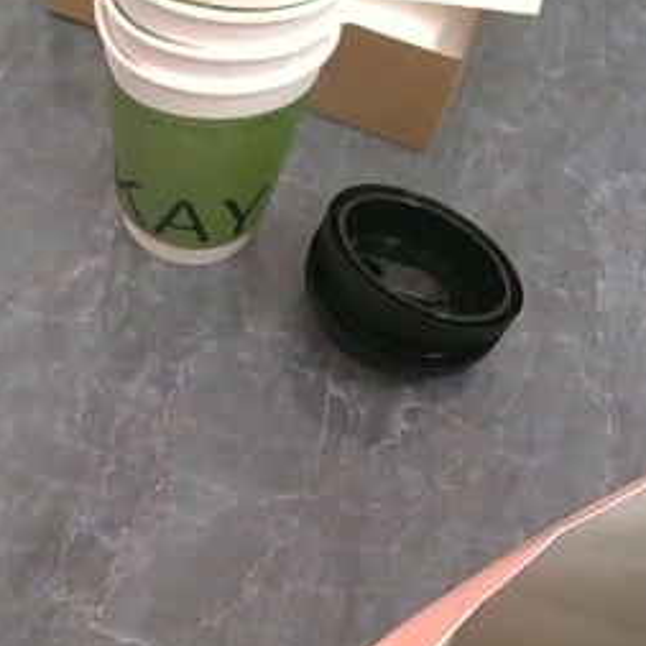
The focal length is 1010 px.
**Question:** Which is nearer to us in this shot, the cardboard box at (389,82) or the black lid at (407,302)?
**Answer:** black lid

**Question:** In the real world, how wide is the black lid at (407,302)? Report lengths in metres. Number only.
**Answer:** 0.085

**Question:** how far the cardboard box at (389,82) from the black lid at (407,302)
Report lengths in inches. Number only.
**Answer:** 5.6

